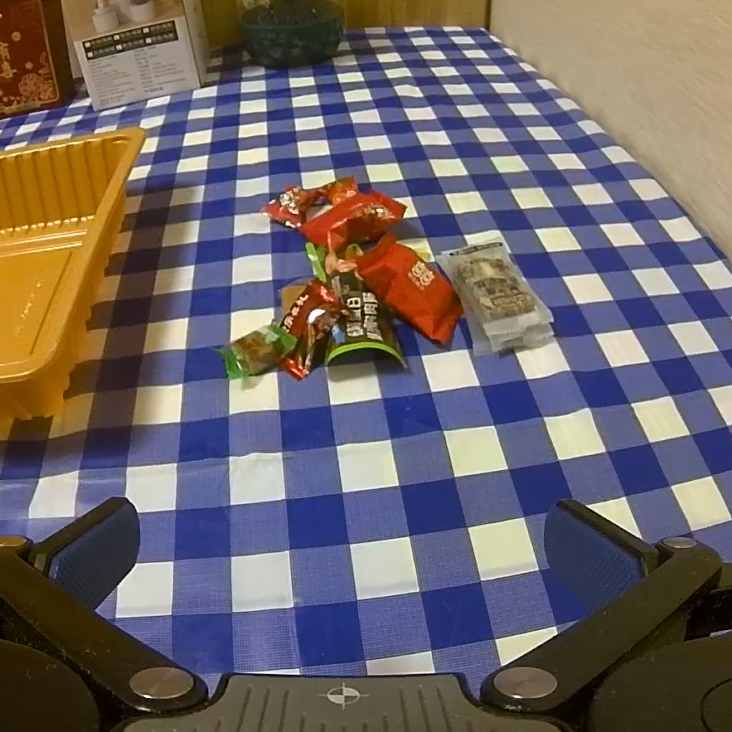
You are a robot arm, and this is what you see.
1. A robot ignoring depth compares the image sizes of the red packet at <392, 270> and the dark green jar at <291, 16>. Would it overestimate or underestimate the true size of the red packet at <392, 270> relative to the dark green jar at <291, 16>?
overestimate
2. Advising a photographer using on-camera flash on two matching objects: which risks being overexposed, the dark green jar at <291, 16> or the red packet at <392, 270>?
the red packet
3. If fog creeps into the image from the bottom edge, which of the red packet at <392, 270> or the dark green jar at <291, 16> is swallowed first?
the red packet
